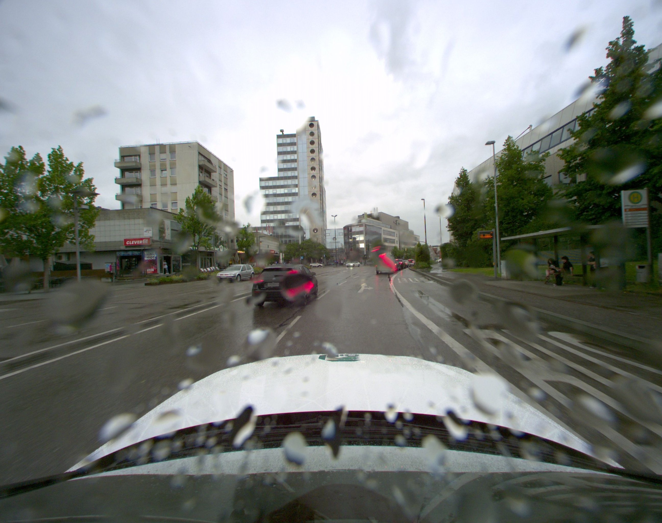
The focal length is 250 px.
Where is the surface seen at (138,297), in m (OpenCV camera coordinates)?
(-9.15, 1.73, 11.51)

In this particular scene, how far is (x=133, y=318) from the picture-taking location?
6987 mm

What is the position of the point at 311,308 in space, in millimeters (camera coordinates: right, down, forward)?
(-757, 1483, 7751)

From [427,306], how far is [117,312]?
9790mm

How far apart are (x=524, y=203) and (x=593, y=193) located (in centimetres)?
625

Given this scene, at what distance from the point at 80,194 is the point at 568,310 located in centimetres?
2430

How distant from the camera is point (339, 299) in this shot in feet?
30.3

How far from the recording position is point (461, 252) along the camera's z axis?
3488 centimetres

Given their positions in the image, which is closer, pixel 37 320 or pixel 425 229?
pixel 37 320

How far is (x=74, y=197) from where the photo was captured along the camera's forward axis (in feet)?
51.0

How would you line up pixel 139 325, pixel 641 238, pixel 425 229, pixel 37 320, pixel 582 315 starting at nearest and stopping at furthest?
1. pixel 582 315
2. pixel 139 325
3. pixel 37 320
4. pixel 641 238
5. pixel 425 229

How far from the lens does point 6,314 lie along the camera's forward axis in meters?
8.17

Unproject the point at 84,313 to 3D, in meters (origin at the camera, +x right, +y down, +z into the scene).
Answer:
(-8.03, 1.69, 7.91)

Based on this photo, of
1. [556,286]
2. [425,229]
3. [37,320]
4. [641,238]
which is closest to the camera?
[37,320]

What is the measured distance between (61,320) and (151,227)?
2578 centimetres

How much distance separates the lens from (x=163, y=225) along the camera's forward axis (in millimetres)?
32627

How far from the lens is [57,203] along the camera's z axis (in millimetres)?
14759

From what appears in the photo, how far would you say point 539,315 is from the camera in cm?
641

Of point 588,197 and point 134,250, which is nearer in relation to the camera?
point 588,197

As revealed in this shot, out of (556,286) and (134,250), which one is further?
(134,250)

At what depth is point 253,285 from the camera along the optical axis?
756cm

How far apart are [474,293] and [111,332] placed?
12.0 meters

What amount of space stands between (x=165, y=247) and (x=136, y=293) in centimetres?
1849
